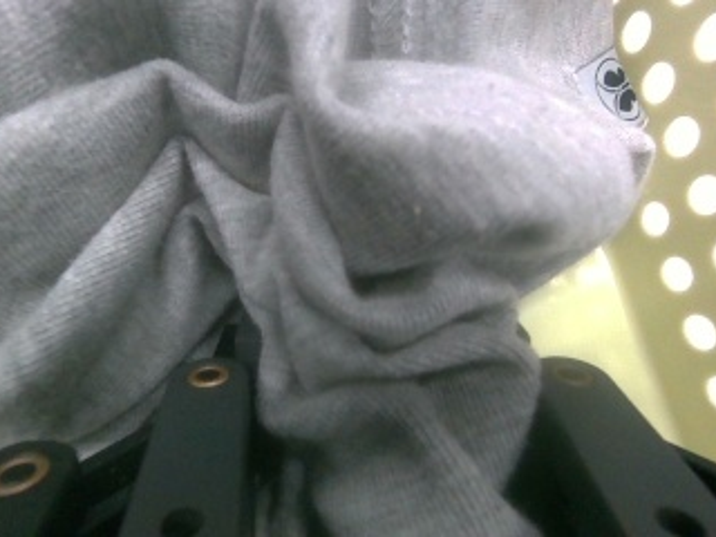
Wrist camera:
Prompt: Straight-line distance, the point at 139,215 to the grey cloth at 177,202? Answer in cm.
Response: 0.7

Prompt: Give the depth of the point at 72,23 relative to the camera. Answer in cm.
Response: 7.2

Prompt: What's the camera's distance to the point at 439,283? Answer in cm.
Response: 6.8

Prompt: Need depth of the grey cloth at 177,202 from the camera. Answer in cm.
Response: 8.0

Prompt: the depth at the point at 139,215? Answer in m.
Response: 0.076

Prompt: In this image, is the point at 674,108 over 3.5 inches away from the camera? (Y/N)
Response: Y.

